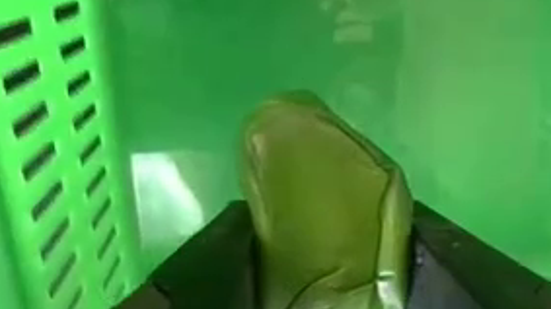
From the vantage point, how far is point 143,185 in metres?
0.151

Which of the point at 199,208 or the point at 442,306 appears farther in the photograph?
the point at 199,208

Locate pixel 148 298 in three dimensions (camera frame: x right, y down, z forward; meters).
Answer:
(-0.014, 0.015, 0.069)

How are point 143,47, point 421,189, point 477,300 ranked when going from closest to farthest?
point 477,300 < point 143,47 < point 421,189

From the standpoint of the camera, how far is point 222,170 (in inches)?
5.99

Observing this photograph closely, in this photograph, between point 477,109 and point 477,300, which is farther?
point 477,109

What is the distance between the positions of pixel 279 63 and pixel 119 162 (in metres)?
0.043

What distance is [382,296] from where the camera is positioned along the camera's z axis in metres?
0.092

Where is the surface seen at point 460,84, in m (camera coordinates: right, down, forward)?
(0.045, -0.017, 0.154)

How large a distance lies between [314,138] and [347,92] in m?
0.062

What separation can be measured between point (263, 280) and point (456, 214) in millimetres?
90

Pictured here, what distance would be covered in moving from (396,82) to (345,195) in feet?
0.222

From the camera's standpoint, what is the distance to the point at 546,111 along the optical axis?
16.0 cm

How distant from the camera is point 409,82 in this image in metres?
0.152

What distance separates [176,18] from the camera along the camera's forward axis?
139 millimetres

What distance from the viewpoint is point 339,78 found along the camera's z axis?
0.149m

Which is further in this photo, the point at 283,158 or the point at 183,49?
the point at 183,49

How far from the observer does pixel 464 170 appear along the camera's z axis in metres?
0.163

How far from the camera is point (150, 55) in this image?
0.141 meters

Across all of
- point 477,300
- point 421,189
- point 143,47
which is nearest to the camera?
point 477,300

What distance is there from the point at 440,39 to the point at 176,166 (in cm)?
7.0

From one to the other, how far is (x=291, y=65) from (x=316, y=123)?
0.057 meters

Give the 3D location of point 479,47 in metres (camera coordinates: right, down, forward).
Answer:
(0.050, -0.026, 0.152)
